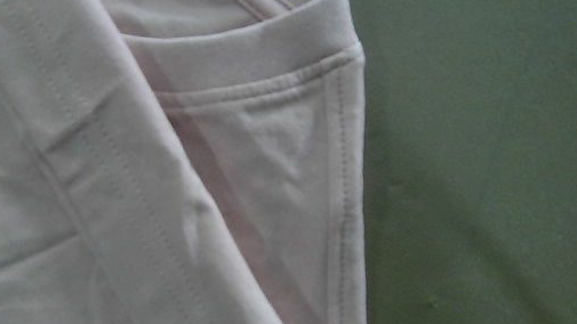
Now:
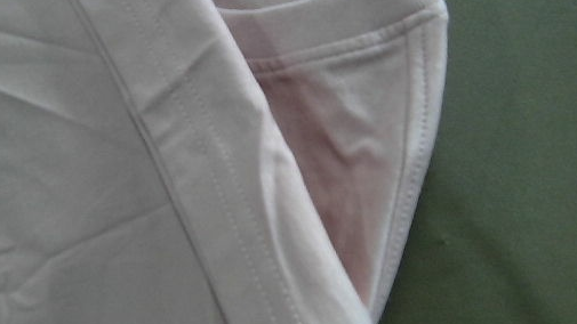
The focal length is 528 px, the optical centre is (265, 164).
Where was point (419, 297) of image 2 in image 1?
out of view
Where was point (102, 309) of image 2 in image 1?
out of view
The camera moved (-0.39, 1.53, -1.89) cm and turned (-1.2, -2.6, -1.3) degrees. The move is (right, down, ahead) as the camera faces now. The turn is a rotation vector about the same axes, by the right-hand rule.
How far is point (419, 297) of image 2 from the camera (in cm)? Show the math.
In image 1: out of view, so can't triangulate
Depth by eye ~ 17.3 cm
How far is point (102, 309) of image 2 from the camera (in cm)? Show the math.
In image 1: out of view, so can't triangulate
Depth by eye ~ 17.9 cm
